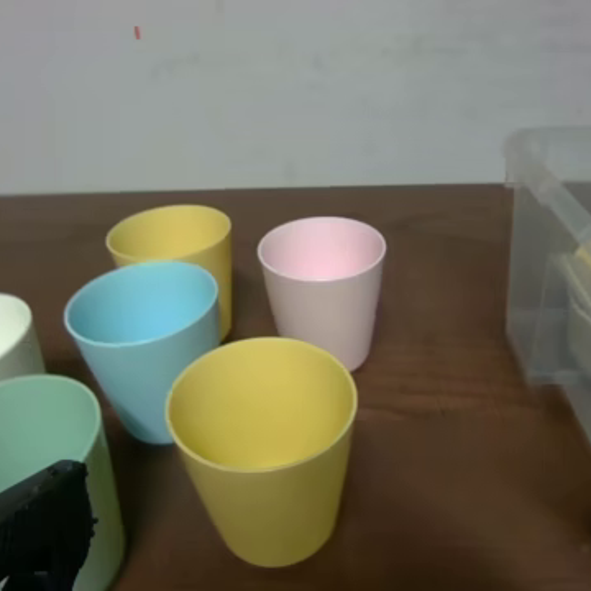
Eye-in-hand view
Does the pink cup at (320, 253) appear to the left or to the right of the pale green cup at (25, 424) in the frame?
right
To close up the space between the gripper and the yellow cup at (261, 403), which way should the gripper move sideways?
left
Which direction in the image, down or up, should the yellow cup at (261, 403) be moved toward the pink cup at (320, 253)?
up
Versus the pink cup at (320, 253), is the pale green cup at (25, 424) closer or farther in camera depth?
closer
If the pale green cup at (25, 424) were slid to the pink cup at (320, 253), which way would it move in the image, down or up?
up
